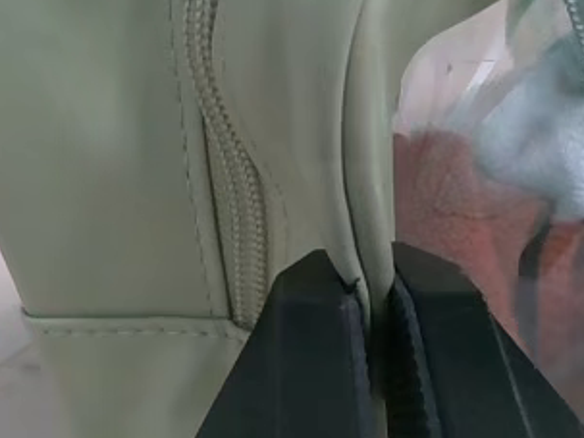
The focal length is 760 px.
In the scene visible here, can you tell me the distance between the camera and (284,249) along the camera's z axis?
116mm

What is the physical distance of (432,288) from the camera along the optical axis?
8.2cm

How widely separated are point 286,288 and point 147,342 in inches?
2.50

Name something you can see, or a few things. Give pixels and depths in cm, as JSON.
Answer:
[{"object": "pouch", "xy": [95, 139], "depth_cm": 12.2}]

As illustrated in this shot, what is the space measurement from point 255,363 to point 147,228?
0.06m

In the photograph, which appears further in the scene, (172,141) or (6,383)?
(6,383)

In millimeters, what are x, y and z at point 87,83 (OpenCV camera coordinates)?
(-32, -21, 119)

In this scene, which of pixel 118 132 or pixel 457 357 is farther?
pixel 118 132

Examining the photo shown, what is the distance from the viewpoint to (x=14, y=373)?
0.25 metres

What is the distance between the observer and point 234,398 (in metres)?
0.07

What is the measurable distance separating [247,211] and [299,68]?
3.6 centimetres

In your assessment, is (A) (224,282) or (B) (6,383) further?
(B) (6,383)

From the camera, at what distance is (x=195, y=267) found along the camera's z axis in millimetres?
128

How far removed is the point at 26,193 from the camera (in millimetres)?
130

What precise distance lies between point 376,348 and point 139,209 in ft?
0.18

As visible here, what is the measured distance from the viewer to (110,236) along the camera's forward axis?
13.0cm

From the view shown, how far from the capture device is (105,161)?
0.404 feet

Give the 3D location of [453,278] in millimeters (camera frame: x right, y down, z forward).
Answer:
(18, 7, 84)
